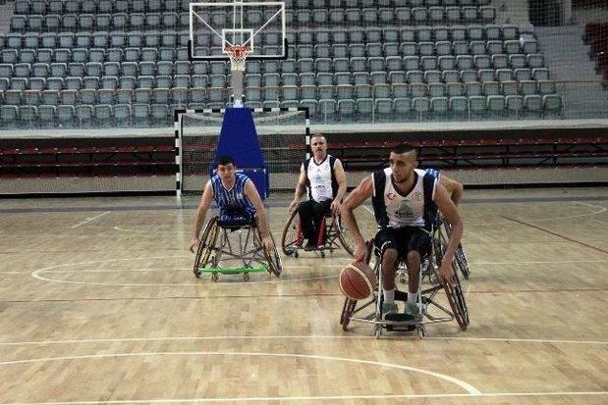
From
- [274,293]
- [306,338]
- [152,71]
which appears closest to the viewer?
[306,338]

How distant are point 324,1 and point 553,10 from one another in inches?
227

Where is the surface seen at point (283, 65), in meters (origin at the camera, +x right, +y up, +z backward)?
(-0.46, 3.05, -24.43)

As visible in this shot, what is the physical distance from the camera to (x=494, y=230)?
16.1 metres

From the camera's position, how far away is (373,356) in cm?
719

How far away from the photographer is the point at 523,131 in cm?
2515

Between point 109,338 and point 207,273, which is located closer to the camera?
point 109,338

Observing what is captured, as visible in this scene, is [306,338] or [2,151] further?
[2,151]

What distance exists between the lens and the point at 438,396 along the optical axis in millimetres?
6059

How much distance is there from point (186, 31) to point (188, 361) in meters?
19.0

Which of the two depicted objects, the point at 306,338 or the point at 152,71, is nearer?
the point at 306,338

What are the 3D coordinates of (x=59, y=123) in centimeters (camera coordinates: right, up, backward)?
(-517, 168, -2330)

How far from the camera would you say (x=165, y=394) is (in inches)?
245

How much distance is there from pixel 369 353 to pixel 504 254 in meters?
6.19

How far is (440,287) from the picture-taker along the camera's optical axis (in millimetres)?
8231

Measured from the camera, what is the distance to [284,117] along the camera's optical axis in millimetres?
21863

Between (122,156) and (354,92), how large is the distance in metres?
5.75

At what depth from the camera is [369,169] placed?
25107 millimetres

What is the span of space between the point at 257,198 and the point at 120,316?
7.55 feet

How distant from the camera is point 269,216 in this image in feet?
62.2

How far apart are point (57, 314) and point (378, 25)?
17.8 metres

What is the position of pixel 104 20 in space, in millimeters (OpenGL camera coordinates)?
(-4671, 4280, -25799)

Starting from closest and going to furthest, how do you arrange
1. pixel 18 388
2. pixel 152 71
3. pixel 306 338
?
pixel 18 388
pixel 306 338
pixel 152 71
